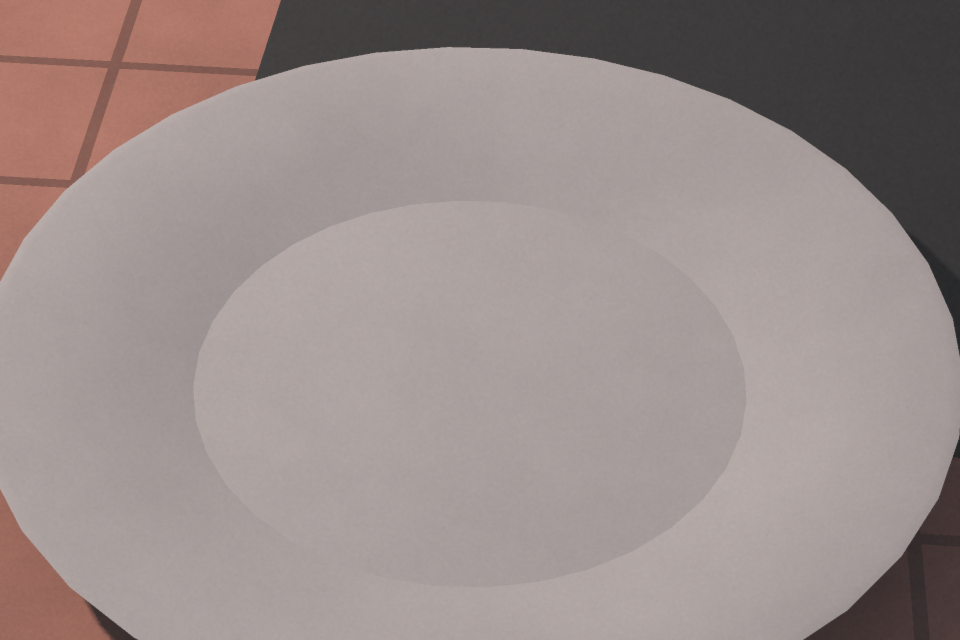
distance from camera to pixel column 508, row 452:
55.2 cm
straight-line distance the plate at column 472, row 364 to pixel column 550, row 176:
7.6 cm
the plate at column 472, row 364 distance to camera:
57.5 cm
viewer distance to pixel column 550, row 176:
62.6 cm
point-to-point distance pixel column 81, row 309–pixel column 905, row 266:
21.3 cm
